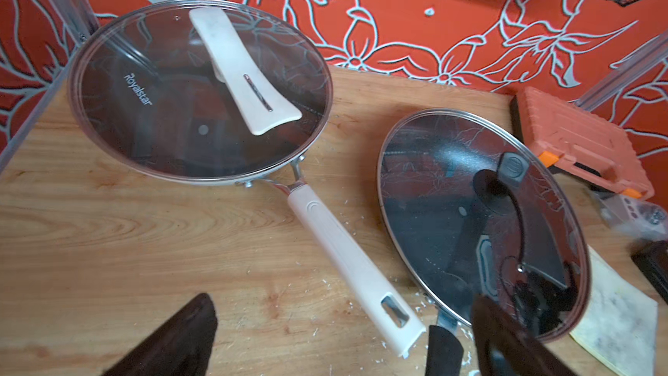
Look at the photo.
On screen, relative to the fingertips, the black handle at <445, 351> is lower.
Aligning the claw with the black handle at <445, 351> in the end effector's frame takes 9.8 cm right and 17.2 cm down.
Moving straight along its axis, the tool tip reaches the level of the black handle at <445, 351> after 7.7 cm.
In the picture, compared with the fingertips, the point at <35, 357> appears lower.
